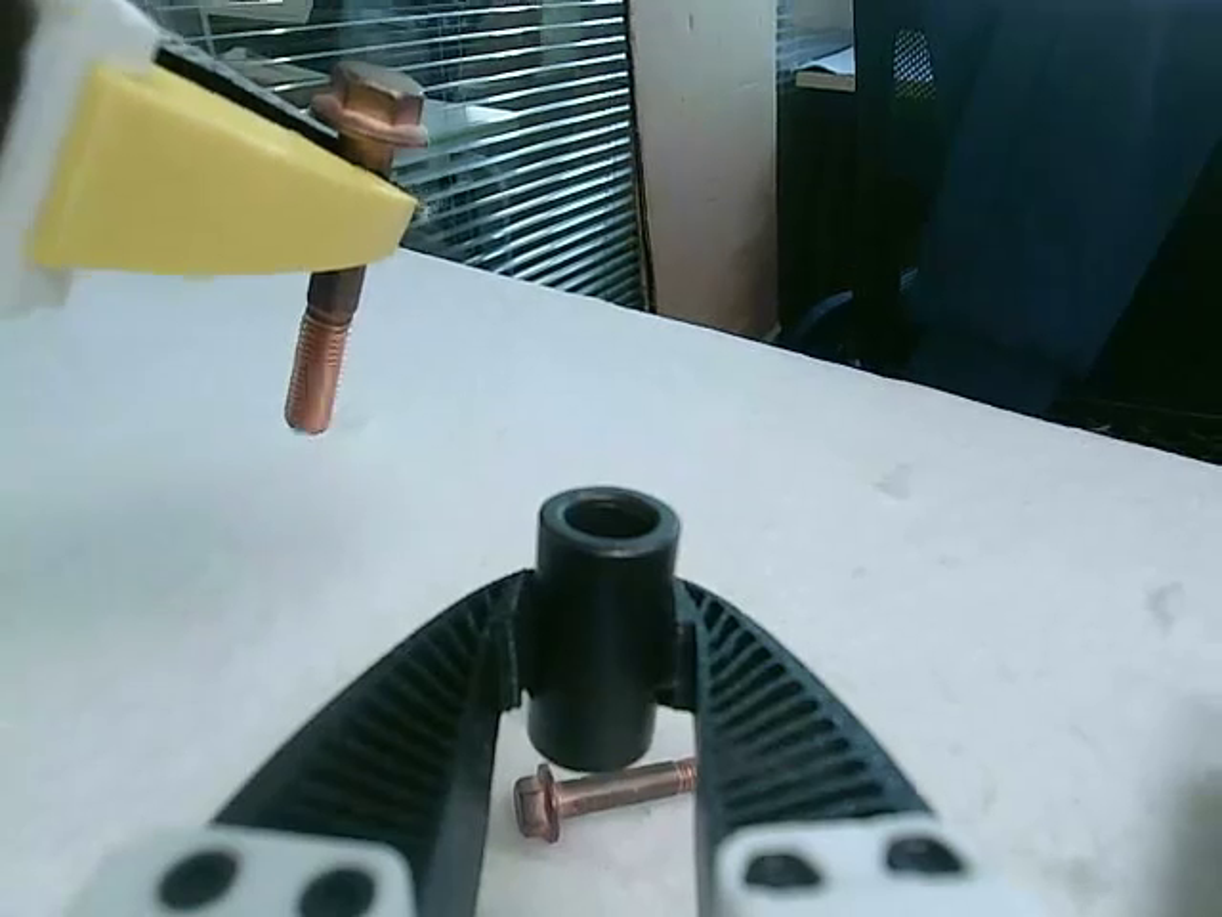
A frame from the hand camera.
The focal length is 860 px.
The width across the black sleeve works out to 0.8 in.
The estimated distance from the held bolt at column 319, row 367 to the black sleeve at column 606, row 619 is 3.6 in.
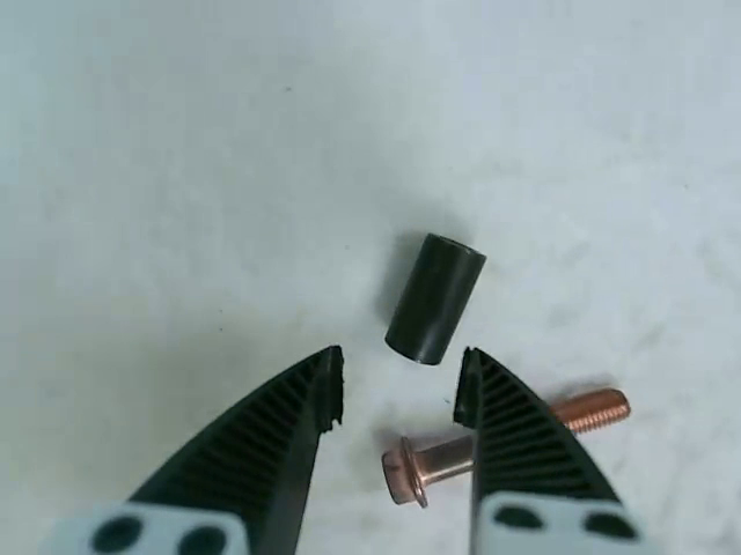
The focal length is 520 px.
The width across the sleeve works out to 0.7 in.
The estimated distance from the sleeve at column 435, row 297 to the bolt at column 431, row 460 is 2.0 in.
